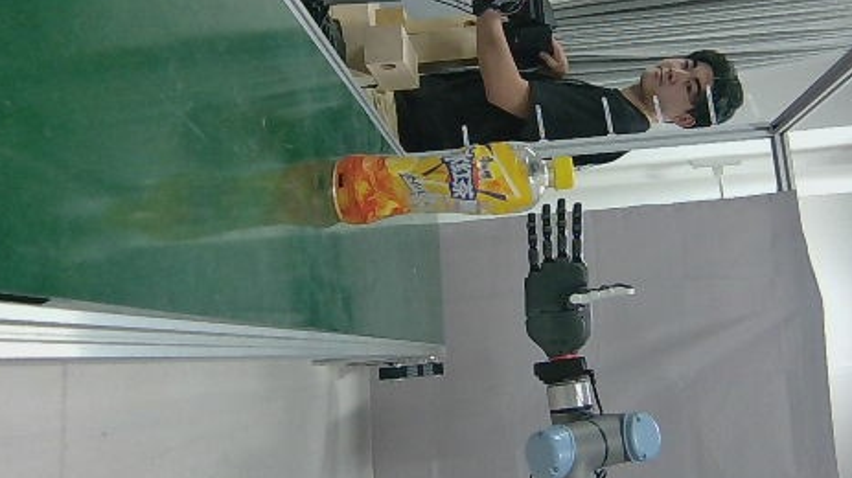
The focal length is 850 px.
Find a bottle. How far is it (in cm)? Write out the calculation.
Location: (501, 177)
Opposite edges: (451, 151), (455, 211)
Size in pixels = sqrt((455 - 451)^2 + (211 - 151)^2) = 60 px
Actual size ≈ 5.8 cm
Depth = focal length * actual size / size in pixels = 850 * 5.8 / 60 = 82.2 cm
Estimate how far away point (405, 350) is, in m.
1.098
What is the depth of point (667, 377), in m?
1.736
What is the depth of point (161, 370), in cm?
84.4
